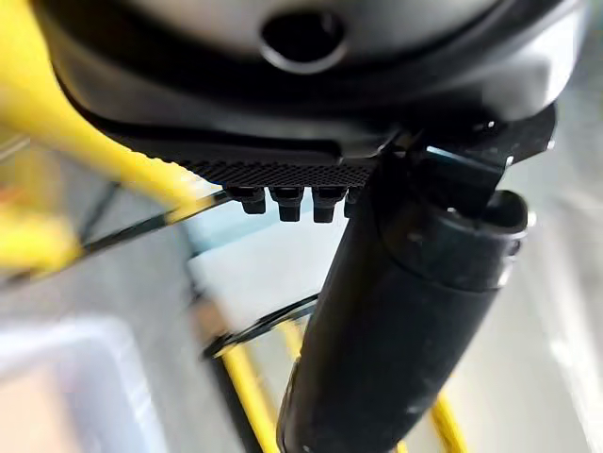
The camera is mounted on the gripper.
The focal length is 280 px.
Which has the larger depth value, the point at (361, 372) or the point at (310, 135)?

point at (361, 372)

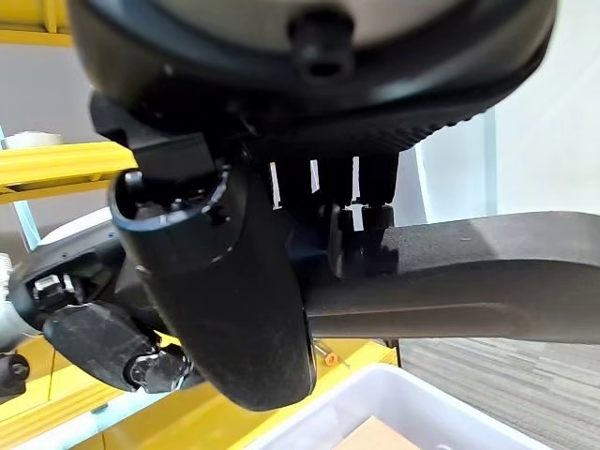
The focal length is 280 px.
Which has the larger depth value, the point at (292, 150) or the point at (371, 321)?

point at (371, 321)

